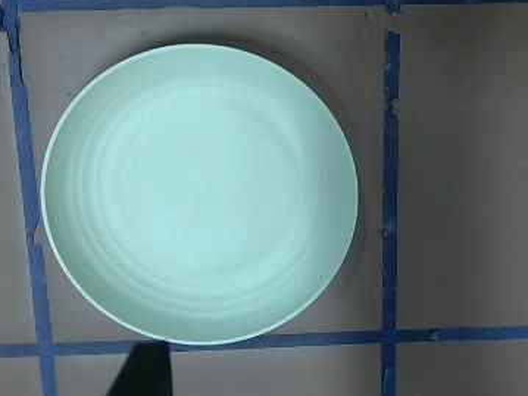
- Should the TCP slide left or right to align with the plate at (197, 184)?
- Left
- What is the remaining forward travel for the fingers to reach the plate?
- Approx. 11.6 inches
